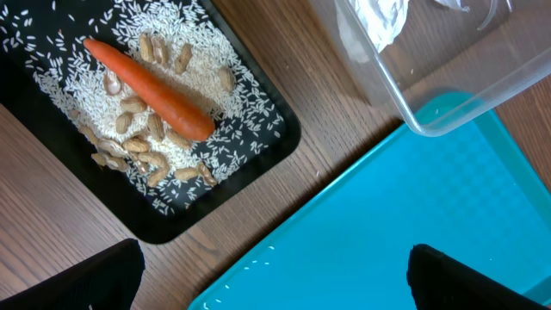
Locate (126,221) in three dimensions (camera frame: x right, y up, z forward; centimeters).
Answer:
(-14.0, -6.2, 26.1)

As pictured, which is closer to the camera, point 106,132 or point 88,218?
point 106,132

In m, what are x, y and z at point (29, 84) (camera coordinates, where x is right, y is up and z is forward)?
(-0.228, 0.066, 0.255)

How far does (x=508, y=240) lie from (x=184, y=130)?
38.7cm

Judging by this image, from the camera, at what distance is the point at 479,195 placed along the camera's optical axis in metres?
0.313

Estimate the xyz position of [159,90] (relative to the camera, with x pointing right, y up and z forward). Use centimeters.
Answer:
(-10.3, 5.7, 24.6)

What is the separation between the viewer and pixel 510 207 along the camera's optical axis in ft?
1.047

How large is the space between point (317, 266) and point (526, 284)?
10.51 inches

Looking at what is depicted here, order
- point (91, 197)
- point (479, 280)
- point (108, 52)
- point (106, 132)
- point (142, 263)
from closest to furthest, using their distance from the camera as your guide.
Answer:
point (479, 280)
point (142, 263)
point (108, 52)
point (106, 132)
point (91, 197)

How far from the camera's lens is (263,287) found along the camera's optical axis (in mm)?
327

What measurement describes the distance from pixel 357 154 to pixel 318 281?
0.157 metres

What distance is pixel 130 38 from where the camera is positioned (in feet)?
0.824

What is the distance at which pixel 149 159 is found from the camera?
0.274 m

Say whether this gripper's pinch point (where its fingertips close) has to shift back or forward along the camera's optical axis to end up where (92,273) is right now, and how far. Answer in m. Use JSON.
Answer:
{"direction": "back", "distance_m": 0.025}

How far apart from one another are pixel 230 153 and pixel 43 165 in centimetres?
19.1

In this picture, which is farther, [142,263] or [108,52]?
[108,52]

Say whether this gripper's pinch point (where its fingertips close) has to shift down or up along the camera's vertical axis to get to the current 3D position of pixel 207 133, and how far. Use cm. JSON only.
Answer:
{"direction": "up", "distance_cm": 5.4}

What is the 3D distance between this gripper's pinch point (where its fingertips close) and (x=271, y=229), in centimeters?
22.3

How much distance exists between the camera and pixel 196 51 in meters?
0.257

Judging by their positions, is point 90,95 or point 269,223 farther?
point 269,223

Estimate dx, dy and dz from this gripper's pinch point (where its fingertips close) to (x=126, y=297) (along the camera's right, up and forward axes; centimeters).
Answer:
(-4.5, -1.0, -1.0)

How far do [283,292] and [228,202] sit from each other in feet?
0.425

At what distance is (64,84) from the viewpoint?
0.259 meters

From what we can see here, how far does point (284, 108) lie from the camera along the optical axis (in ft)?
0.888

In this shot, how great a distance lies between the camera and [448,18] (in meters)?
0.268

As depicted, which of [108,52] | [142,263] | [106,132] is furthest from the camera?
[106,132]

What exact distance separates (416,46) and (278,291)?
0.305 metres
